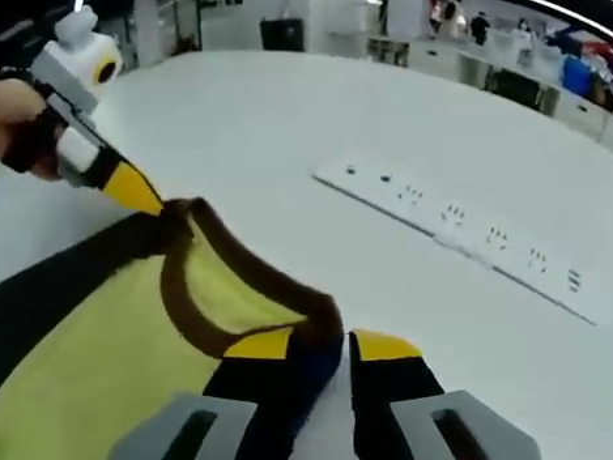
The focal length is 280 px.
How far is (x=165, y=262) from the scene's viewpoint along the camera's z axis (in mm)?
180

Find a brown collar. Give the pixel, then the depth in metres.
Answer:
(235, 275), 0.169 metres

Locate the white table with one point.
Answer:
(301, 118)

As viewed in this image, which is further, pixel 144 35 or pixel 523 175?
pixel 144 35

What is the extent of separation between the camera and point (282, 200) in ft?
0.775

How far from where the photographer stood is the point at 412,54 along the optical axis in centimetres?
166.4

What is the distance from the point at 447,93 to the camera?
497 millimetres

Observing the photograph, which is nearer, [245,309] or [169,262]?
[245,309]

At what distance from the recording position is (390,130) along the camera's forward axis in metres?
0.339

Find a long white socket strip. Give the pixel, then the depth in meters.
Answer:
[460, 221], 0.205 meters

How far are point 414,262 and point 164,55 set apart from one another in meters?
6.752

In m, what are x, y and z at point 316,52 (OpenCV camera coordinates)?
(0.079, -1.695, 2.278)

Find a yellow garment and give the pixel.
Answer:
(80, 352)

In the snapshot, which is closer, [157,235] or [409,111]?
[157,235]

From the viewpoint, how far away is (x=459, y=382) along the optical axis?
116mm

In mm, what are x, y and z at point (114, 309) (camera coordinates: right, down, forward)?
(-129, 55, 148)

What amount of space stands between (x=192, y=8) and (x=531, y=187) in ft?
22.905

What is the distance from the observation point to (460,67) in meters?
1.556

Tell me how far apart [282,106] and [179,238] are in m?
0.316

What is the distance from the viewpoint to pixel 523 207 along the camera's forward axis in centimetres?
21.4

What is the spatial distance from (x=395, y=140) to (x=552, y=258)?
22.5 cm
